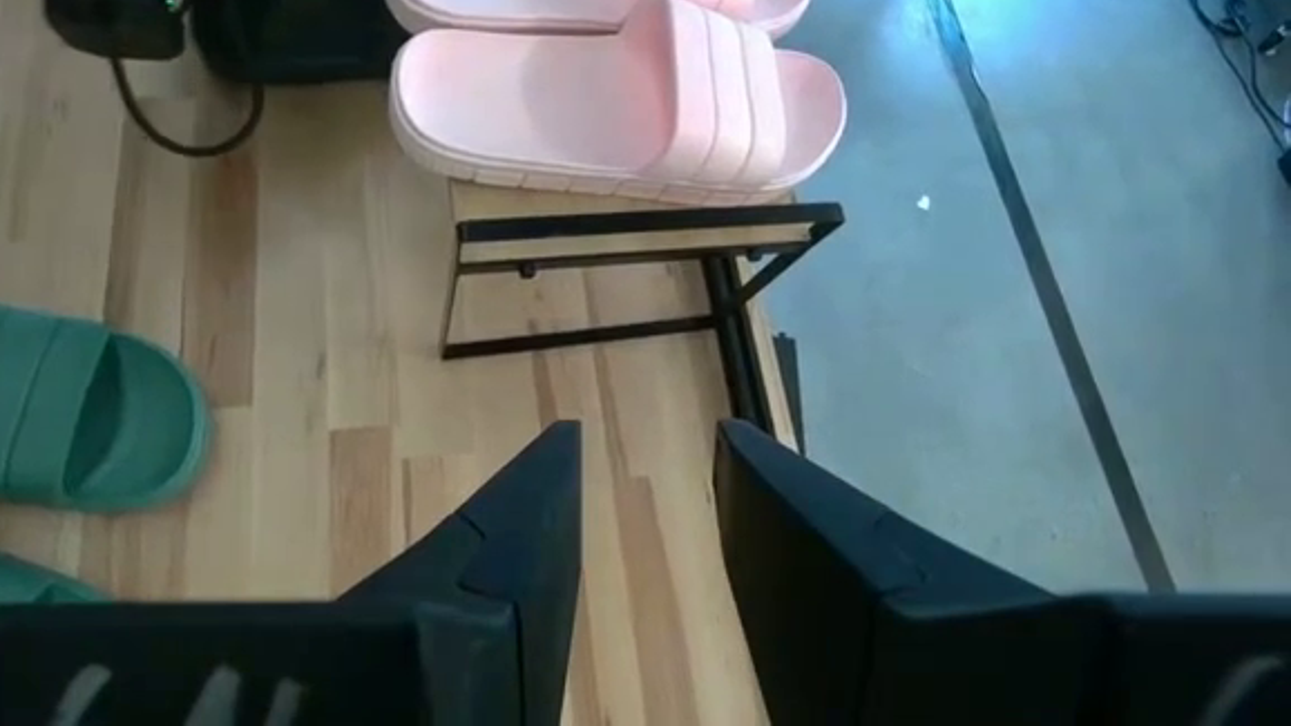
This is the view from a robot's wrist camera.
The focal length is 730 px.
The sage green slide near 27,409 has a depth from the camera of 37 cm.
The pink slide near 673,112 has a depth from the camera of 35 cm.
The z-distance from the camera to the strap near 7,360 is 37 cm.
